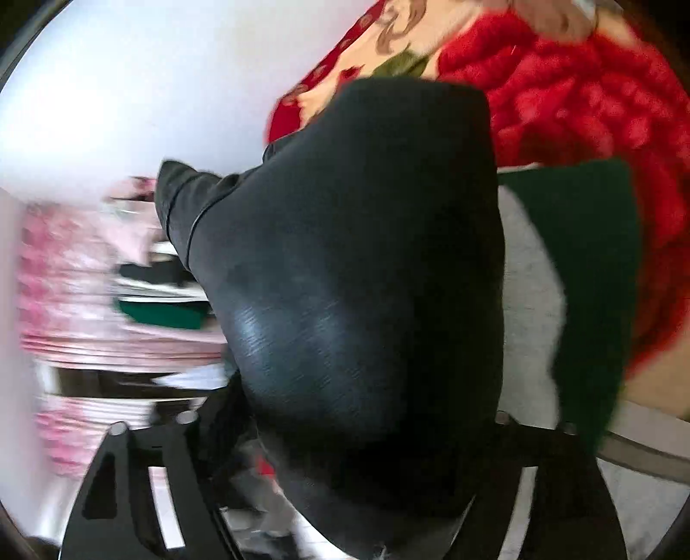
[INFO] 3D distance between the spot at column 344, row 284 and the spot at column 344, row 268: 4 millimeters
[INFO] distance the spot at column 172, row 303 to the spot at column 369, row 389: 1654 millimeters
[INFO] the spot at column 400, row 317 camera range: 63 millimeters
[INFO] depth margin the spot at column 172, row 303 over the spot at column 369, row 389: 1318 millimeters
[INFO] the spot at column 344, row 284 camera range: 65 millimeters
